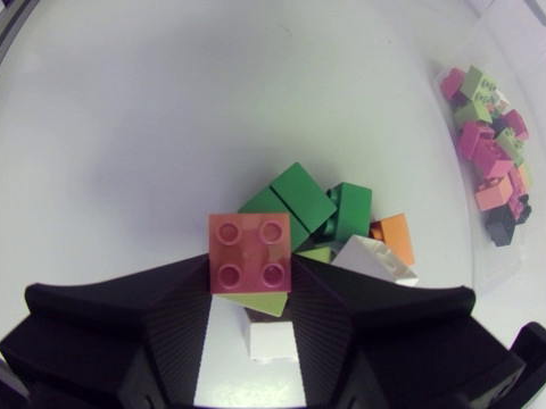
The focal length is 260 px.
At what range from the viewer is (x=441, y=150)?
19.8cm

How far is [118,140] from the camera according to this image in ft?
0.468

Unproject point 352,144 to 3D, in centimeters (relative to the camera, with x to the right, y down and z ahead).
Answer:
(5.7, -4.2, 17.6)

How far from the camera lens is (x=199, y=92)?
160 millimetres

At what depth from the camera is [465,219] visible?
190 mm

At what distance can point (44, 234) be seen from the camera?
12.0 centimetres

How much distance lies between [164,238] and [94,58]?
0.528ft

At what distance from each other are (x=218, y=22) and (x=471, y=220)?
11.27 inches

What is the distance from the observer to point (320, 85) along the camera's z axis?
18.1 centimetres

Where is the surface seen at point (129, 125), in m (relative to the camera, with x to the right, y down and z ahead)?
(-0.094, -0.052, 0.146)

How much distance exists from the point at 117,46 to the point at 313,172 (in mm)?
188

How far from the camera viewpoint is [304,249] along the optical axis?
0.127 m

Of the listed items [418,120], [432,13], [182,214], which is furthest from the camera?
[432,13]

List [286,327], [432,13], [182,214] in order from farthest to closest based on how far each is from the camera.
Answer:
[432,13], [182,214], [286,327]

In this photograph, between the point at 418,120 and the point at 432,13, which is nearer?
the point at 418,120

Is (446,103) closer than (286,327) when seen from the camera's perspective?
No

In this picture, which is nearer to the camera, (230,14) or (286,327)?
(286,327)

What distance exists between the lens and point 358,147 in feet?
0.580

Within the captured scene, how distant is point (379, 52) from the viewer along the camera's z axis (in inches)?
8.15

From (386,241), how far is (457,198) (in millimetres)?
124

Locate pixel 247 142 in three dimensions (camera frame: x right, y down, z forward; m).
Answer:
(-0.016, -0.039, 0.160)

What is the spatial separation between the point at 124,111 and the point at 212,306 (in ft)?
0.454
